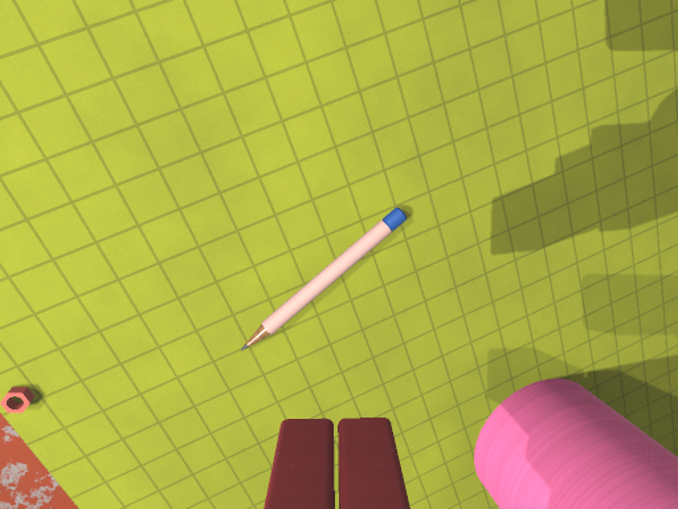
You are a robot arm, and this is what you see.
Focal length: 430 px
between the pen near (327, 276) and the spot at pixel (636, 322) which is further from camera
Answer: The spot at pixel (636, 322).
For this image, determine the depth of the nut near (13, 404).
Answer: 18.5 centimetres.
Can you tell how far the spot at pixel (499, 282) is from the camera?
Answer: 23.1 centimetres.
depth from camera for the spot at pixel (290, 318)
Answer: 20.1 centimetres.
Could you check which is nearer to the camera, the spot at pixel (24, 471) or the spot at pixel (105, 355)?
Answer: The spot at pixel (105, 355).
Report the depth value at the spot at pixel (60, 180).
Answer: 16.8 centimetres.
What is the direct line distance between the nut near (13, 404) and the spot at pixel (96, 4)?
Answer: 16.6 centimetres.
Can you tell how far the spot at pixel (96, 4) is from the camera?
Answer: 15.4 centimetres.
